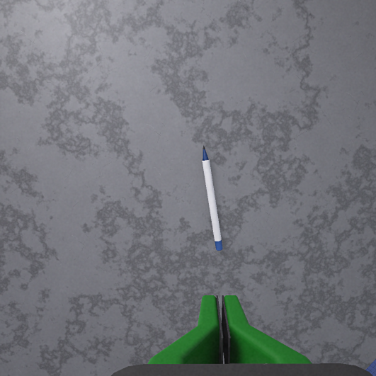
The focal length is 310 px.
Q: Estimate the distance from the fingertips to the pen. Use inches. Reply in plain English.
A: Measured from the fingertips, the pen is 10.7in away.
